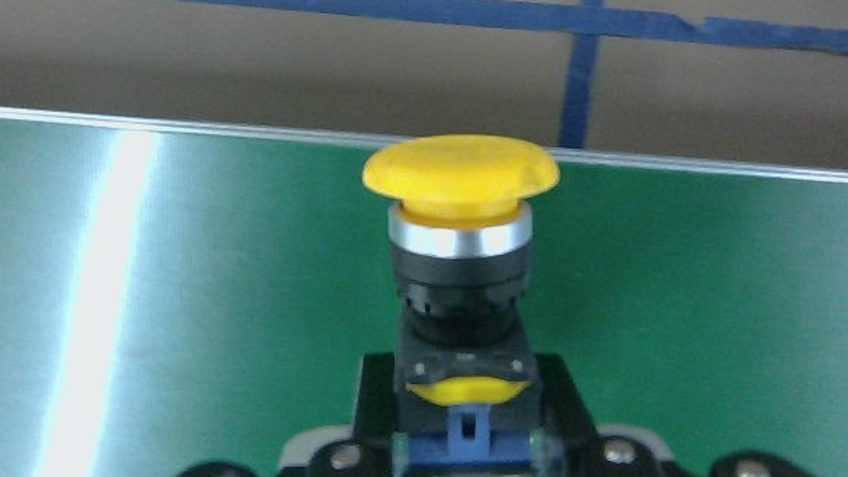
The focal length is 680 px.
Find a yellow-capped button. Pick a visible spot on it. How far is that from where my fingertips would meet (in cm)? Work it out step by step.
Where the fingertips would meet: at (461, 395), depth ≈ 16.0 cm
Yellow-capped button: at (455, 178), depth ≈ 13.7 cm
Ahead = object depth - fingertip depth = 13.7 - 16.0 = -2.3 cm
Right of the fingertips ≈ -0.3 cm
Down from the fingertips ≈ -5.2 cm
Distance = √(ahead² + right² + down²) = √((-2.3)² + (-0.3)² + (-5.2)²) = 5.7 cm
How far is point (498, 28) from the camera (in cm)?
24.9
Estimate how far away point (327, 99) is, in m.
0.253
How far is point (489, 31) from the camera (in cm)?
25.0
